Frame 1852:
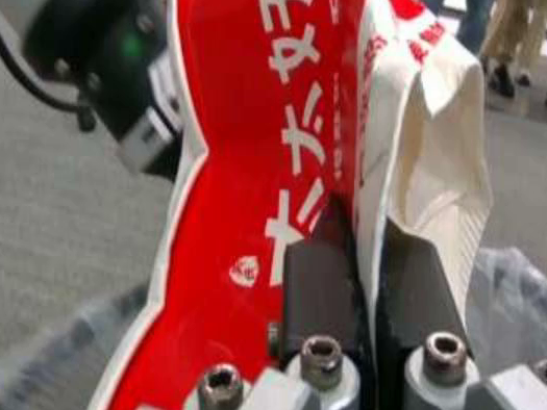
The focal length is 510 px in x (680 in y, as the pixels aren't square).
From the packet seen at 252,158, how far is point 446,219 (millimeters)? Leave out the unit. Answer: 57
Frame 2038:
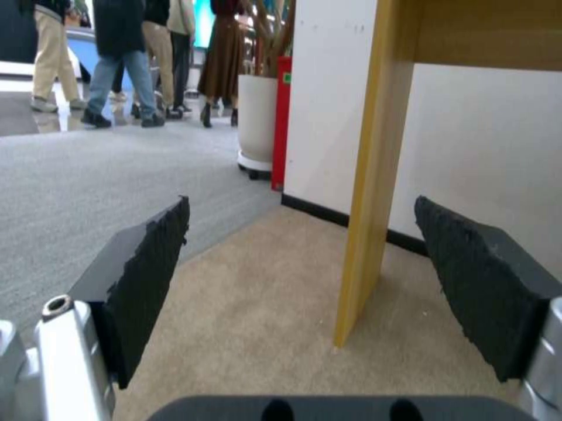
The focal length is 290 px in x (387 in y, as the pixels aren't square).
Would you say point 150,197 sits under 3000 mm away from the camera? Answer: yes
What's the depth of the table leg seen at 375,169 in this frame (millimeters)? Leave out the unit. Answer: 667
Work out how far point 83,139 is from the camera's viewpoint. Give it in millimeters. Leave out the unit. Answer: 2156
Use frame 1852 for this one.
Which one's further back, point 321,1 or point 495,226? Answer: point 495,226
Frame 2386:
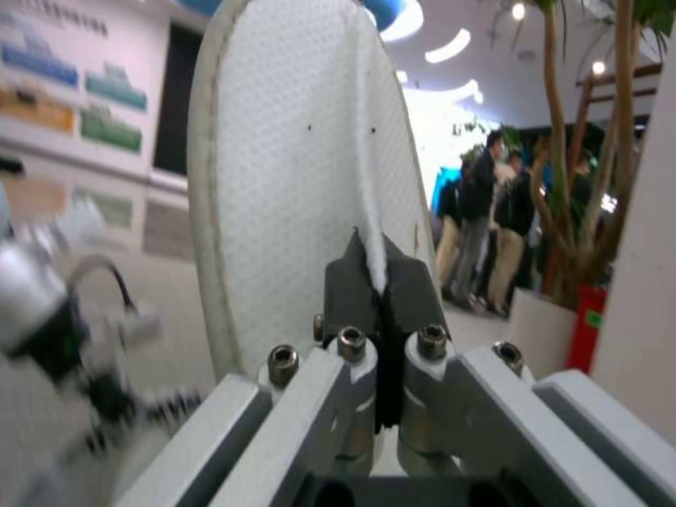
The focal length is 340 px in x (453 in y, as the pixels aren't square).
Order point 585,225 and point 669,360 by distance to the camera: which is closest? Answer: point 669,360
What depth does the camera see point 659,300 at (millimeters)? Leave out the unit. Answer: 961
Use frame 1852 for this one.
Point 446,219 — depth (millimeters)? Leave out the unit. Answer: 134
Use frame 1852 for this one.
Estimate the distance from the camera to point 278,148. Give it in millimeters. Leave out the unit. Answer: 147
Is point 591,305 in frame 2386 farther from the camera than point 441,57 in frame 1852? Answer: yes
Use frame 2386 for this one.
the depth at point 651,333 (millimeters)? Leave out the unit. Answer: 966
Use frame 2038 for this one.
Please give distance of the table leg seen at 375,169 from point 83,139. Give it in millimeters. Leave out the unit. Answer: 2316
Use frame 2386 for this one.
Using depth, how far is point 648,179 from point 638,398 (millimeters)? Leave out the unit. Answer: 492
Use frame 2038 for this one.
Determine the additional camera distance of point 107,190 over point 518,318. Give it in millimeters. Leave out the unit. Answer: 1344
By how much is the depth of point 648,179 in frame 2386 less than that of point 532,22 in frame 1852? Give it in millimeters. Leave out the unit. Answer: 1473
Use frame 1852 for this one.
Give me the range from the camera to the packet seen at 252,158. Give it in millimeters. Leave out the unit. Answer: 150
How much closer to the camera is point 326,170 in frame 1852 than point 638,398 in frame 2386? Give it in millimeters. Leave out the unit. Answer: 830
